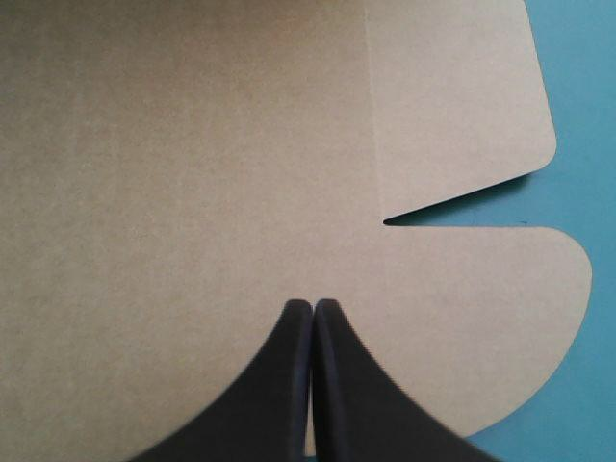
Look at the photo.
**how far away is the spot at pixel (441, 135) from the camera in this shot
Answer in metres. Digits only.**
0.267

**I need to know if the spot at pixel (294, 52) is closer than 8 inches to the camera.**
no

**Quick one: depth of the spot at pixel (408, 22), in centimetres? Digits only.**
29.7

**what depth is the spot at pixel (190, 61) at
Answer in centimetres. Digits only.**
26.4

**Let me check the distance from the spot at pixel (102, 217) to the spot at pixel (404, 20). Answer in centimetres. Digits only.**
21.1

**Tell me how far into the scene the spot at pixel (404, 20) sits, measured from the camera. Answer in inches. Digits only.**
11.7

